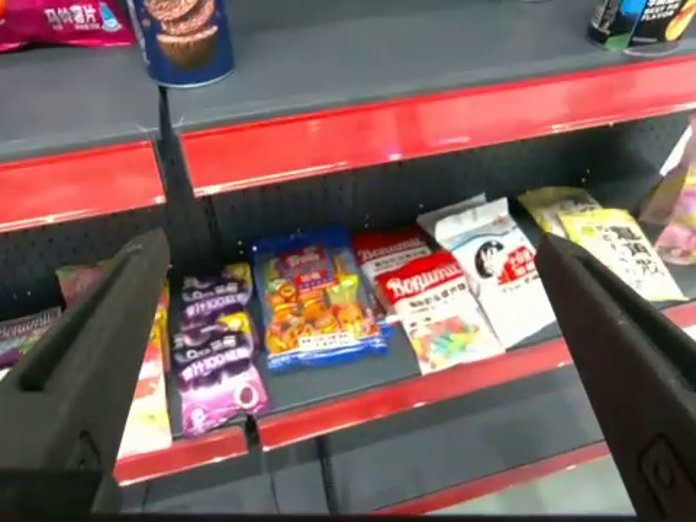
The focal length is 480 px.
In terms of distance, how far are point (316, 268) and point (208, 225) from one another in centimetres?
17.9

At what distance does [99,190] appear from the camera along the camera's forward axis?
0.918ft

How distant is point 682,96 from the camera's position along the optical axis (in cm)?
36.9

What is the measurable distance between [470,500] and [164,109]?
97.4 centimetres

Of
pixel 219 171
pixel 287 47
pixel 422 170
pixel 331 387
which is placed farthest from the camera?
pixel 422 170

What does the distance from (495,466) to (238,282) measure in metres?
0.648

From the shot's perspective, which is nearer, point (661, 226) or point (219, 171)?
point (219, 171)

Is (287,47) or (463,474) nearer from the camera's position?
(287,47)

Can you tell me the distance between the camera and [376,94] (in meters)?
0.308

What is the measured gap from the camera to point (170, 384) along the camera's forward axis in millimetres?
598

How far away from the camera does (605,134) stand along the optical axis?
2.762 ft

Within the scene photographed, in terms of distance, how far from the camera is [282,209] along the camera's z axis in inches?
28.72

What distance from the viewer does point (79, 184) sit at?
0.275 meters

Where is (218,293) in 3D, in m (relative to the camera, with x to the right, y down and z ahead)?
(-0.191, 0.049, 0.690)

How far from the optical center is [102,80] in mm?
335

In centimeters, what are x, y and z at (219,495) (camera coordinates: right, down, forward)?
(-24.6, 45.3, 88.6)

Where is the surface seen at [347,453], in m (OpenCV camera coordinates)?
(0.001, 0.387, 0.937)

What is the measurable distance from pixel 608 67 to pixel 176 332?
0.579m

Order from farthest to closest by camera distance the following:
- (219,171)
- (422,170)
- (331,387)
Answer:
(422,170)
(331,387)
(219,171)

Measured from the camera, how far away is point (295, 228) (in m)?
0.762

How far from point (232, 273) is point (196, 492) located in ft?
1.557

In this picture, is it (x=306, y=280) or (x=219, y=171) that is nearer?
(x=219, y=171)

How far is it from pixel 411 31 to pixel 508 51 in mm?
83
